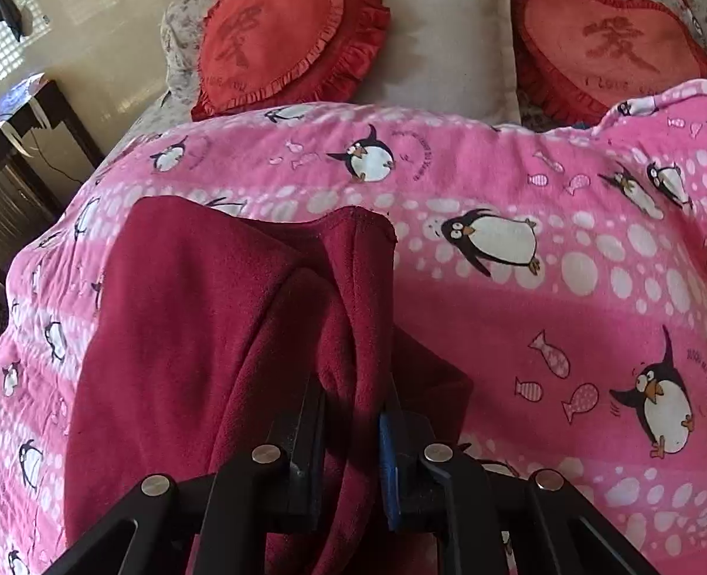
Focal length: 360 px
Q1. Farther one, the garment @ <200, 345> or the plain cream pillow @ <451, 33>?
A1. plain cream pillow

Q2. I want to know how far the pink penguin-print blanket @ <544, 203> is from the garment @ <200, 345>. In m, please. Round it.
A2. 0.20

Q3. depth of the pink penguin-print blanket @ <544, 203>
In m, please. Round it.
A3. 0.19

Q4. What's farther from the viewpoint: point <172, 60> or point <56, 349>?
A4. point <172, 60>

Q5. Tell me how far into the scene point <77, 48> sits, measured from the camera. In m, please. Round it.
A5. 0.91

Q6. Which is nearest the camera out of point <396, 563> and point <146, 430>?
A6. point <396, 563>

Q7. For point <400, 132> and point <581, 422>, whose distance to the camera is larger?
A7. point <400, 132>

